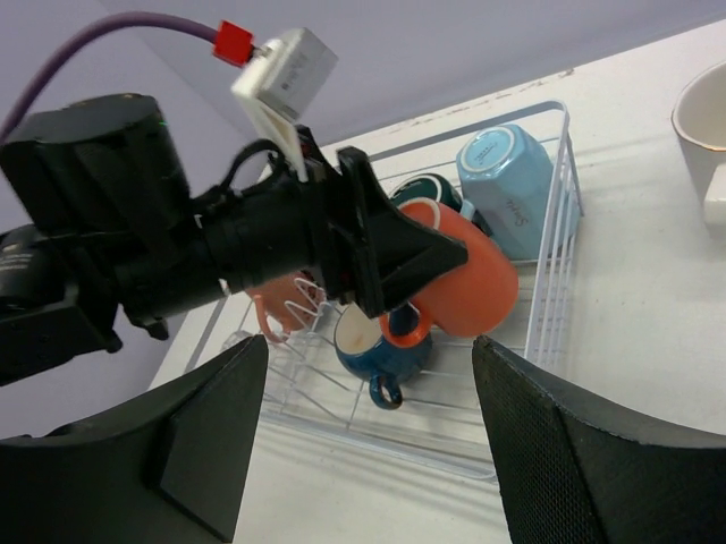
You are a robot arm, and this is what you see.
Input: With respect to the brown cup located at (288, 299), does a leftward slide of the gripper in the camera image move it away from it or toward it?
Output: toward it
Input: If you numbered the brown cup located at (288, 299) and the white mug located at (699, 112) from right to left, which would get number 1: the brown cup located at (288, 299) or the white mug located at (699, 112)?
Output: the white mug
Input: Comparing closeness to the camera, which of these claims is accurate: the brown cup located at (288, 299) is nearer or the white mug located at (699, 112) is nearer?
Output: the white mug is nearer
Input: Sweeping right in the camera image, does the gripper travel away from or toward the white mug located at (699, 112)?
Output: toward
Input: If your eyes travel up the frame, which of the white mug located at (699, 112) or the brown cup located at (288, 299) is the final one they meet?
Output: the white mug
